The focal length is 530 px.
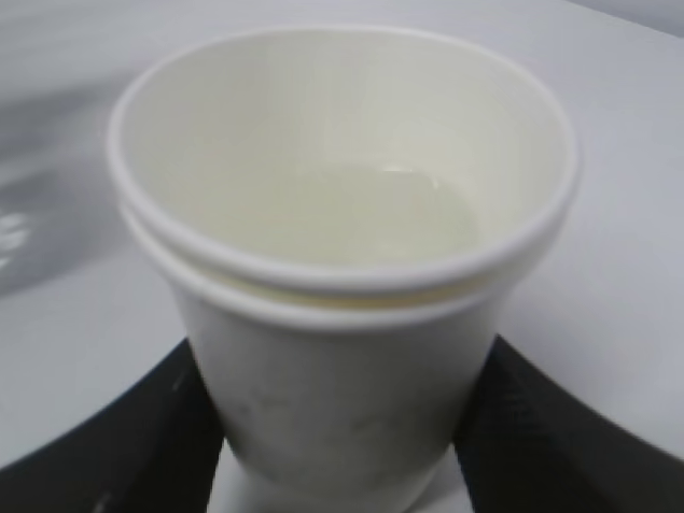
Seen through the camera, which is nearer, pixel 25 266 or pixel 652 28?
pixel 25 266

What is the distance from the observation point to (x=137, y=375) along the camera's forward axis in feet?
0.525

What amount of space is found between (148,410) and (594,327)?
0.469ft

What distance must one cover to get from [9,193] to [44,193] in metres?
0.015

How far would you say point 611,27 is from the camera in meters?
0.384

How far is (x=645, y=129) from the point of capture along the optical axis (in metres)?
0.269

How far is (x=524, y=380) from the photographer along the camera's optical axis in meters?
0.090

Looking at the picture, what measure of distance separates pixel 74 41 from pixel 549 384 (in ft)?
1.323

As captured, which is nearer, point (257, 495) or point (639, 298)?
point (257, 495)

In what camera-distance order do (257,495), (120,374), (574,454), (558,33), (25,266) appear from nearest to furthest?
(574,454), (257,495), (120,374), (25,266), (558,33)

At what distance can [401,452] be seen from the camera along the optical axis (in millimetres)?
97

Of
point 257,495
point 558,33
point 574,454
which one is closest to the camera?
point 574,454

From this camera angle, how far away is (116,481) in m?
0.063

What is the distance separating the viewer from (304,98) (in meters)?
0.112

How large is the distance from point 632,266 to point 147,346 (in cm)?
17.0

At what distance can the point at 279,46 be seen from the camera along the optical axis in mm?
105

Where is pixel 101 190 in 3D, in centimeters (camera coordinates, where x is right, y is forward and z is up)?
(-10.5, 23.3, 2.9)

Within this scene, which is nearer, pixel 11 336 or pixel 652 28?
pixel 11 336

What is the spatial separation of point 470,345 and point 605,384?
77 mm

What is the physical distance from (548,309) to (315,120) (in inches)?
4.27

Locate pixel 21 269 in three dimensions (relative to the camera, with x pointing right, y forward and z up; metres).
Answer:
(-0.118, 0.197, -0.005)

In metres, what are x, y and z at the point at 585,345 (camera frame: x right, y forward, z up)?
(0.076, 0.166, -0.028)

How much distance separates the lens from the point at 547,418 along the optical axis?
0.079 metres
